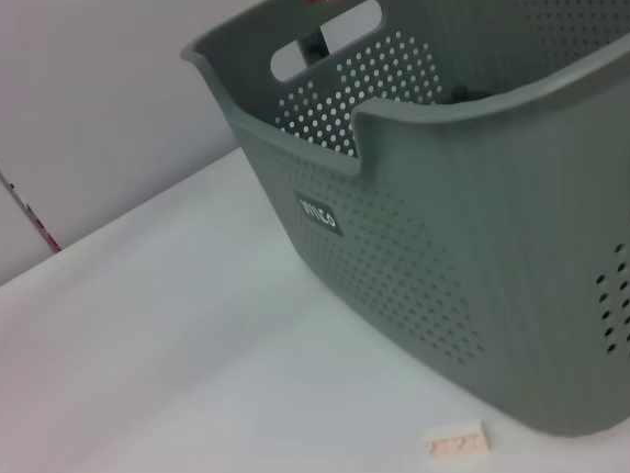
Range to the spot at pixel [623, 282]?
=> 279 millimetres
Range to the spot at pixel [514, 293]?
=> 270 millimetres
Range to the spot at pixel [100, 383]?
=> 533 millimetres
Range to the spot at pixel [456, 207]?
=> 259 millimetres
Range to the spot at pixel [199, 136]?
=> 823 millimetres
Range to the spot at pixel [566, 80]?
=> 213 millimetres
